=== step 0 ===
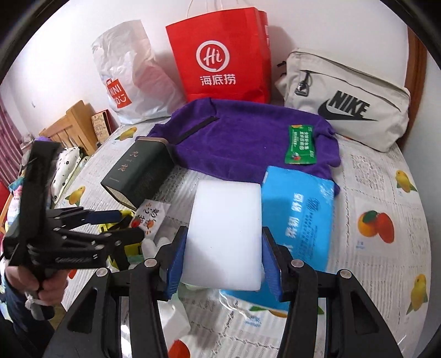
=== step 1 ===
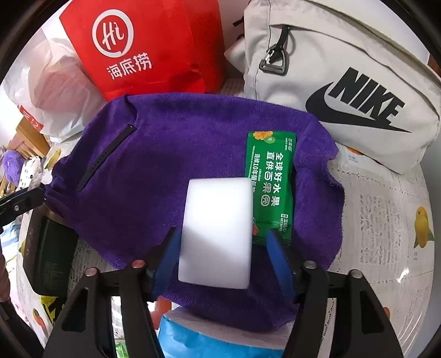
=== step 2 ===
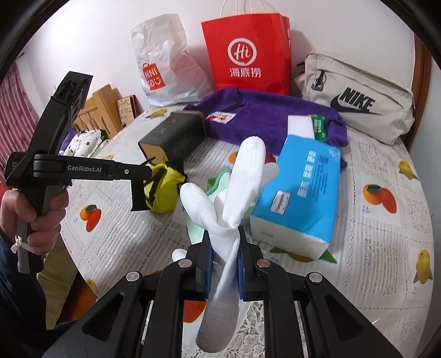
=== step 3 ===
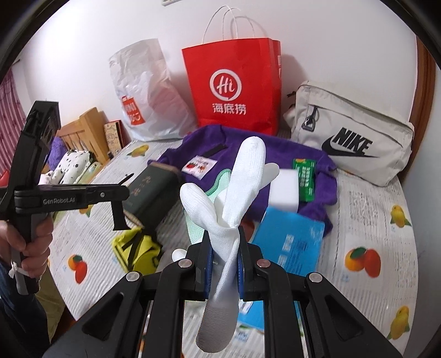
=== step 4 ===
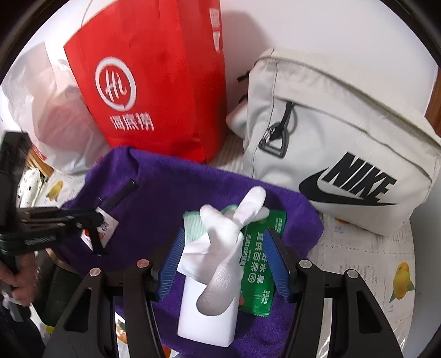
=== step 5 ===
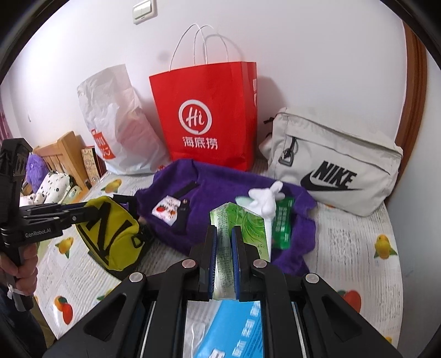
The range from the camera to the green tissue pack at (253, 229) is 0.142 m.
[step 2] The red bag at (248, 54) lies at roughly 0.349 m from the camera.
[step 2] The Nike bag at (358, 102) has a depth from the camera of 0.271 m.
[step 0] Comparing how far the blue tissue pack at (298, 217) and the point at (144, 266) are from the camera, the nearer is the point at (144, 266).
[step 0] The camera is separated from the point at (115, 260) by 0.177 m.
